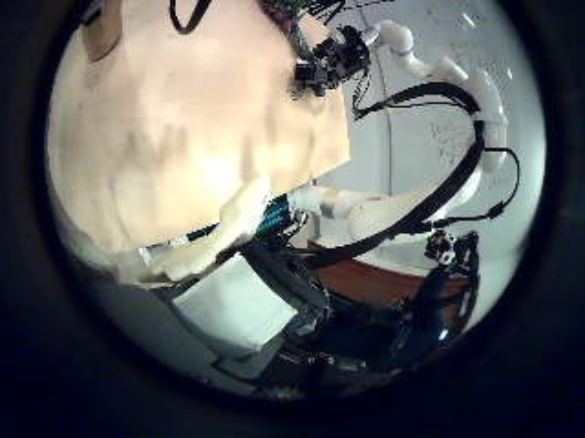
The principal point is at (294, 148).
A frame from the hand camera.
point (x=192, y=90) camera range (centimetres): 22.8
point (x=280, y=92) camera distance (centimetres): 39.3
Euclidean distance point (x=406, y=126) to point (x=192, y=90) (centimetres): 118.8
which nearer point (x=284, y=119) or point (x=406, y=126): point (x=284, y=119)
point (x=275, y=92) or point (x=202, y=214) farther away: point (x=275, y=92)
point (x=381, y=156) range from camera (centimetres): 99.7
